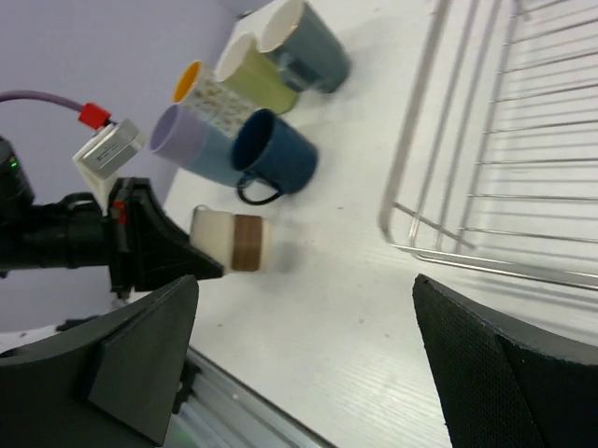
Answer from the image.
One statement says the rack near (x=492, y=177) is right of the image centre; another says it is left. Which should be rejected, the first or the second?

the second

With col = int(2 * x / width), which index would the rack near (x=492, y=177) get, column 1 or column 0?

column 1

